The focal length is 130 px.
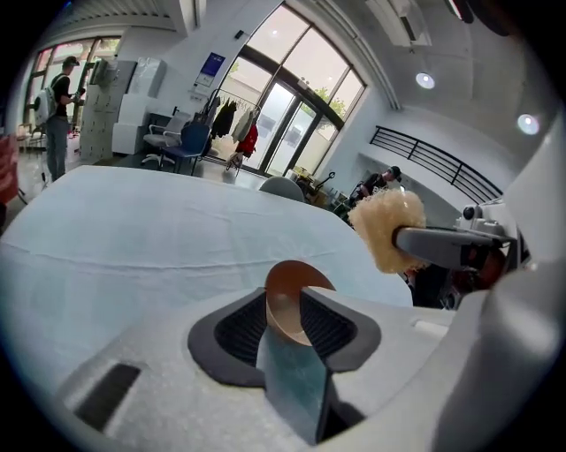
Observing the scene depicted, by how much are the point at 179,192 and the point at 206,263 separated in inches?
7.91

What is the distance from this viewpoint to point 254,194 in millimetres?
451

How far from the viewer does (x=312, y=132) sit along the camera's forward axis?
3.478 metres

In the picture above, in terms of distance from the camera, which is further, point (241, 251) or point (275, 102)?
point (275, 102)

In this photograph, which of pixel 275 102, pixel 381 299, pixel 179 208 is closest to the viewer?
pixel 179 208

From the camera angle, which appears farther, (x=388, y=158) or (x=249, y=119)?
(x=388, y=158)

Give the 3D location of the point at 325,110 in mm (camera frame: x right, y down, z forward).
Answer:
(1248, -3256, 3147)

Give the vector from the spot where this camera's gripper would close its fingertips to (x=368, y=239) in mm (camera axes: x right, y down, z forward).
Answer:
(89, -33, 26)

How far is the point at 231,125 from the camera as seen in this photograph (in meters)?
2.341

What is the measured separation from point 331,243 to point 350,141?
4801mm

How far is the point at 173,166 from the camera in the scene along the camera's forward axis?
174.8 cm

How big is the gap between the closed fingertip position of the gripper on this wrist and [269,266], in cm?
13.3

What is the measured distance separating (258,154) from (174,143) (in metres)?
2.170

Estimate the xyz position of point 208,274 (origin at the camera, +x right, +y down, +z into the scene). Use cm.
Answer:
(-10.6, 7.5, 16.7)

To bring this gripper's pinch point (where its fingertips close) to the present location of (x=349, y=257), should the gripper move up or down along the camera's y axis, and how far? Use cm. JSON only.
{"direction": "down", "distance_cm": 7.2}

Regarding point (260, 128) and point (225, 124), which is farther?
point (260, 128)

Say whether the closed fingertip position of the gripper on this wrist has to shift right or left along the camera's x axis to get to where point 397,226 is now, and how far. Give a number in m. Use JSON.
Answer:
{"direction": "right", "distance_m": 0.109}

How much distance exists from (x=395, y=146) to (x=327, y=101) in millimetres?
2671

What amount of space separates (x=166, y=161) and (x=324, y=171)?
4.100 metres

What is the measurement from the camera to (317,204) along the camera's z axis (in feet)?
12.770

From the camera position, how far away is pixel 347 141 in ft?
12.256

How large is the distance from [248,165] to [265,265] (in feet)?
11.926

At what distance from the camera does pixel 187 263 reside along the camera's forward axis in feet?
0.529

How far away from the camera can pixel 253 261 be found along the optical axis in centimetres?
22.6

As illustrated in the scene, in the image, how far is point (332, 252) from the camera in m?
0.392

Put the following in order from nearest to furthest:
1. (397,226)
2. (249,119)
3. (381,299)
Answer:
(397,226) < (381,299) < (249,119)

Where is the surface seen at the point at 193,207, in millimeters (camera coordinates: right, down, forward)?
(-192, -31, 253)
